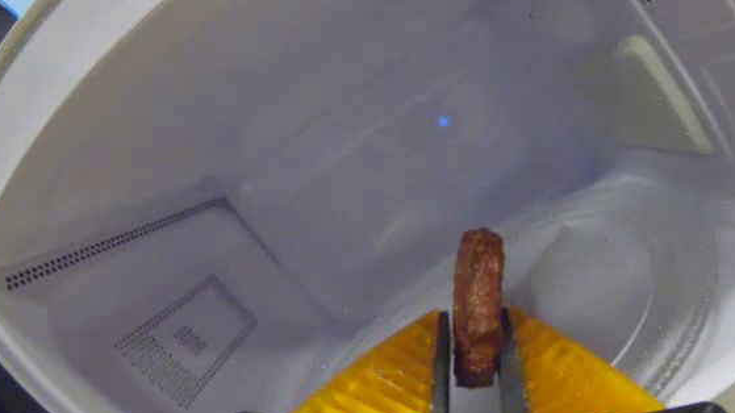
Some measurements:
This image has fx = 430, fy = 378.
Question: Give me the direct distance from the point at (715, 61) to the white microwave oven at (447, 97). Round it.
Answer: ~21 cm

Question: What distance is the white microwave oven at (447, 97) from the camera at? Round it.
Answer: ~29 cm

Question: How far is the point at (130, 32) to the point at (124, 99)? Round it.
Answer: ~3 cm

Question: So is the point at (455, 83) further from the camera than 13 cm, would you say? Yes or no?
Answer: Yes

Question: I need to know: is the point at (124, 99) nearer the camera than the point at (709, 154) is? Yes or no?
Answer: Yes

